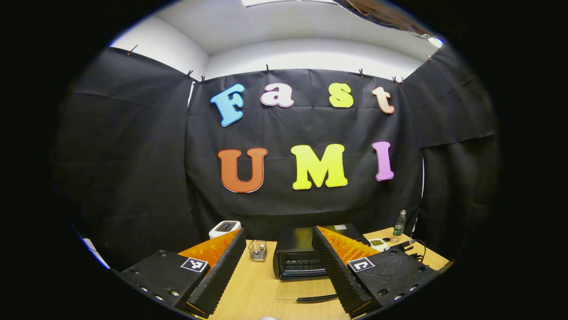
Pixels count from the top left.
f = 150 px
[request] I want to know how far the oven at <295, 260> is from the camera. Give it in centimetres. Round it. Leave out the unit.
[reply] 46
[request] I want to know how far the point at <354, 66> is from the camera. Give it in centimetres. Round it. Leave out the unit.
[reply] 100
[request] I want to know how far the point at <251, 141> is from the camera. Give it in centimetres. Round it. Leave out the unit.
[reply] 87
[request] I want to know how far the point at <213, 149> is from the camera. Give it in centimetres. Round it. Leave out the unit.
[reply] 86
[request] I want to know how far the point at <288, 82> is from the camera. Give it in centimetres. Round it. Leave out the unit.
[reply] 94
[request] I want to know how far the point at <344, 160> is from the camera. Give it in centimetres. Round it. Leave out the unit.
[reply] 83
